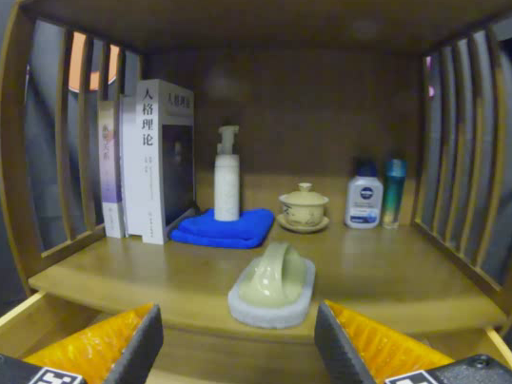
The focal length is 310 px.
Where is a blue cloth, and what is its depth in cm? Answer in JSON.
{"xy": [241, 233], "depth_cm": 44.2}
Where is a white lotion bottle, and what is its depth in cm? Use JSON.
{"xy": [227, 159], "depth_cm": 52.2}
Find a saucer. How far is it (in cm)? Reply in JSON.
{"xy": [304, 230], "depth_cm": 48.7}
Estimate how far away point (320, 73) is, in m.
0.506
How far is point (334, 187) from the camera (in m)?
0.544
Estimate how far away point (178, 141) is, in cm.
48.5
